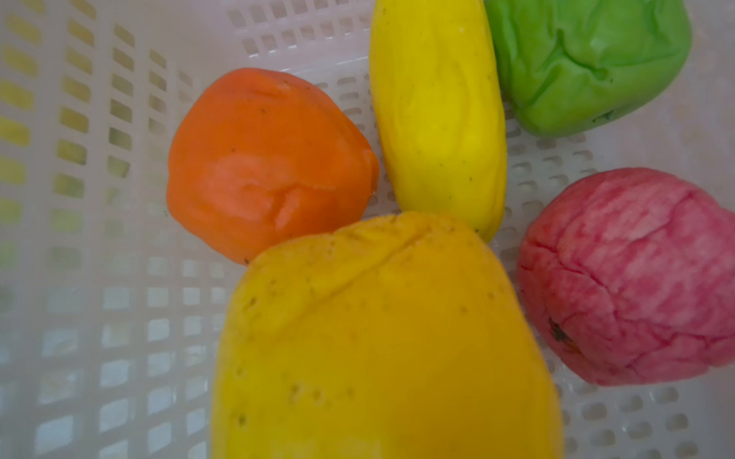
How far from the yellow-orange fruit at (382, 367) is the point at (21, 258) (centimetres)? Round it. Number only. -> 10
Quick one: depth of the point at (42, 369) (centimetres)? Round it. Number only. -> 9
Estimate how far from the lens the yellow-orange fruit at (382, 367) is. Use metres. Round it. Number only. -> 0.06
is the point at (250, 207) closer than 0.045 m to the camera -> nope
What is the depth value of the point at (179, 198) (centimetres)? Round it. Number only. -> 11
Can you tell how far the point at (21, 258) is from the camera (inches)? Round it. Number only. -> 3
